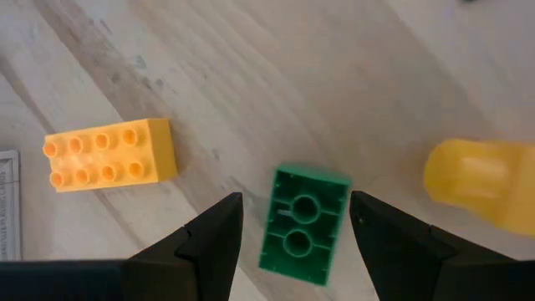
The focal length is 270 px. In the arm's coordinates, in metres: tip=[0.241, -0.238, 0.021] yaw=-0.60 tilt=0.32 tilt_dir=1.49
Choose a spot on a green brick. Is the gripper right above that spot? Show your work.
Green brick: at (303, 225)
Where the gripper would land: (295, 198)
Error right in the image ≈ 0.003 m
Error up in the image ≈ -0.011 m
Image right, in the arm's axes = (cos(yaw), sin(yaw)) = (cos(-0.60), sin(-0.60)) = (0.825, -0.565)
Image up, in the arm's axes = (-sin(yaw), cos(yaw)) = (0.565, 0.825)
Move = error right · image right + error up · image up = 0.003 · (0.825, -0.565) + (-0.011) · (0.565, 0.825) = (-0.004, -0.011) m
Target = tip + move = (0.241, -0.238) + (-0.004, -0.011) = (0.237, -0.249) m
Distance to move = √((-0.004)² + (-0.011)²) = 0.012 m
Lined up (within 0.02 m)? 0.012 < 0.02, so yes
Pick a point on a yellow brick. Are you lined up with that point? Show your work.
Yellow brick: at (110, 154)
Where the gripper would land: (295, 198)
Error right in the image ≈ -0.090 m
Error up in the image ≈ 0.017 m
Image right, in the arm's axes = (cos(yaw), sin(yaw)) = (cos(-0.60), sin(-0.60)) = (0.825, -0.565)
Image up, in the arm's axes = (-sin(yaw), cos(yaw)) = (0.565, 0.825)
Move = error right · image right + error up · image up = -0.090 · (0.825, -0.565) + 0.017 · (0.565, 0.825) = (-0.065, 0.065) m
Target = tip + move = (0.241, -0.238) + (-0.065, 0.065) = (0.176, -0.173) m
Distance to move = √((-0.065)² + 0.065²) = 0.092 m
Lined up (within 0.02 m)? 0.092 ≥ 0.02, so no
